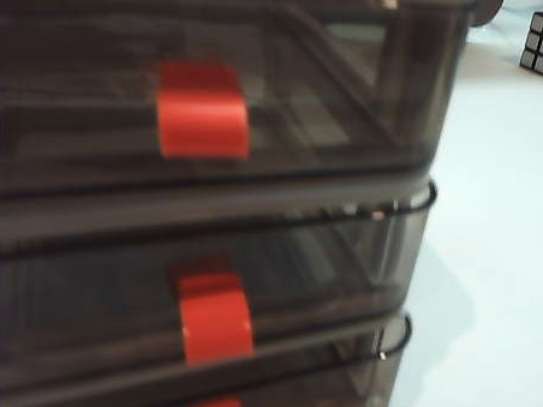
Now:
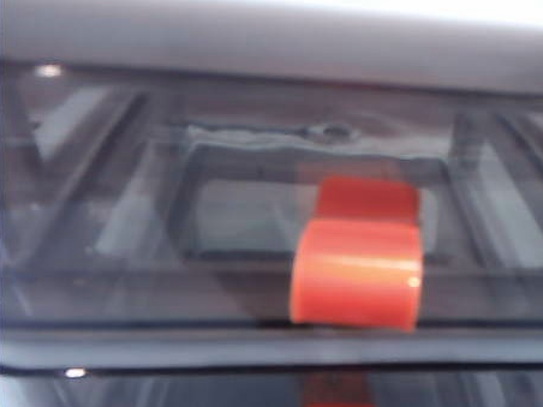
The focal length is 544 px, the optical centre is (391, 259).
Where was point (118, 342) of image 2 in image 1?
[13, 210]
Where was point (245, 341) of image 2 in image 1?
[119, 200]
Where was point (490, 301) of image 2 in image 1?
[301, 155]
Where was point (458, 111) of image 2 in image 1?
[253, 6]
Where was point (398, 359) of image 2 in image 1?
[242, 207]
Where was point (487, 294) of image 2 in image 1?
[298, 149]
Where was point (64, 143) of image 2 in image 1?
out of view
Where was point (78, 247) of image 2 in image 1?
out of view
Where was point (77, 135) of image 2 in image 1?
out of view
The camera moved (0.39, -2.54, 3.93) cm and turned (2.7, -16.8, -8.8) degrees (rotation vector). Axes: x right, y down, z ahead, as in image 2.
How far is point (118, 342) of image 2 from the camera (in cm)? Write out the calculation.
Match in image 1: (13, 210)
Lens distortion: small
Corrected for the turn = (13, 210) rotated by (-2.7, 16.8, 8.8) degrees = (223, 203)
Disparity in y = 203 - 342 = -139 px
Pixels from centre = 203 - 259 = -56 px
Depth = (focal length × move down - pixels from centre × move ahead) / disparity = (544 × (-2.54) - (-56) × 3.93) / (-139) = (-1381.76 - (-220.08)) / (-139) = -1161.68 / (-139) = 8.4 cm
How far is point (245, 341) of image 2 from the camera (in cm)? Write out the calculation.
Match in image 1: (119, 200)
Lens distortion: small
Corrected for the turn = (119, 200) rotated by (-2.7, 16.8, 8.8) degrees = (307, 205)
Disparity in y = 205 - 341 = -136 px
Pixels from centre = 205 - 259 = -54 px
Depth = (focal length × move down - pixels from centre × move ahead) / disparity = (544 × (-2.54) - (-54) × 3.93) / (-136) = (-1381.76 - (-212.22)) / (-136) = -1169.54 / (-136) = 8.6 cm
